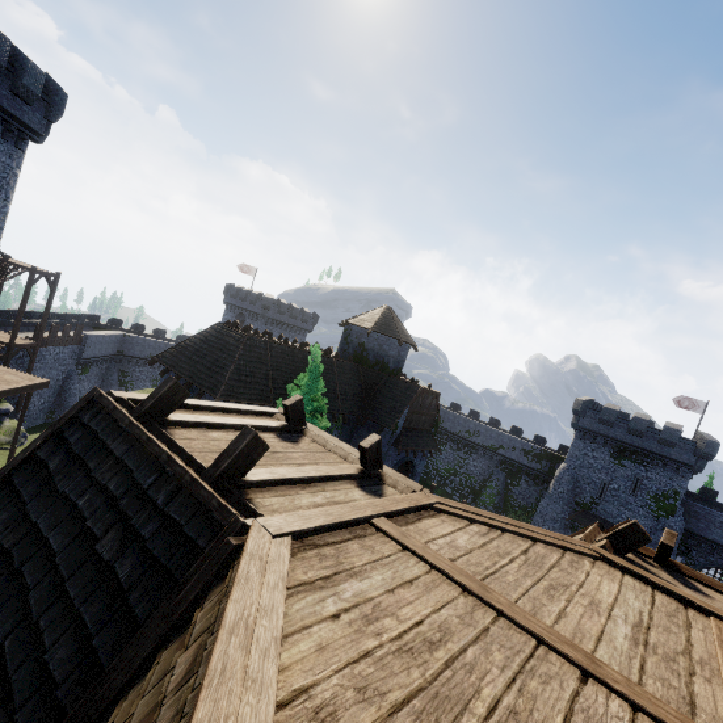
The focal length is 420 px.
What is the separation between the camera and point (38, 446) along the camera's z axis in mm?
4406

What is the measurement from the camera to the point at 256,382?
2214 cm

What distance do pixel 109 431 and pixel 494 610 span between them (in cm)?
391

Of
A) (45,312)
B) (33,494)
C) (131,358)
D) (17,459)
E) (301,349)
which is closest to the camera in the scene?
(33,494)

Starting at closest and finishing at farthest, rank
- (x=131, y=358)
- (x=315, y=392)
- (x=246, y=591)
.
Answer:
(x=246, y=591) → (x=315, y=392) → (x=131, y=358)

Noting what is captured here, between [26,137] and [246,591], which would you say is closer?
[246,591]

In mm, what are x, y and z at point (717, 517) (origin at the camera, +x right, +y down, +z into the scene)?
(32556, 14370, 39708)

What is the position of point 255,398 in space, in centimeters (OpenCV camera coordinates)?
(-560, 193, 2174)

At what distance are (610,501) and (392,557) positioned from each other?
4730cm

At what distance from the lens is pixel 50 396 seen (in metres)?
39.5

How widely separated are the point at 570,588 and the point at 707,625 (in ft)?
5.44

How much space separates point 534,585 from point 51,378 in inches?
1835

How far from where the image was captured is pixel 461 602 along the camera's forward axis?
3.14 metres

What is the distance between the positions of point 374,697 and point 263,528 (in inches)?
53.1

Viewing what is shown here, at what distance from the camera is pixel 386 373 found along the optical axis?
104ft

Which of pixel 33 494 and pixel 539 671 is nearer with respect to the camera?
pixel 539 671

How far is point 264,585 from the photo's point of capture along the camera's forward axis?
2438 millimetres

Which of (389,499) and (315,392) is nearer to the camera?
(389,499)

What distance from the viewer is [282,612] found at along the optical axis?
7.47 ft

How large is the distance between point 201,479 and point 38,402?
44.8 m

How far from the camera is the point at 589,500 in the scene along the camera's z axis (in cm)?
4326

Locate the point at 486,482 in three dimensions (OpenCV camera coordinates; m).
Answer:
(15.32, 14.99, 52.50)

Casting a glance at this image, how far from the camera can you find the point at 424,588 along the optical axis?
3.16 metres
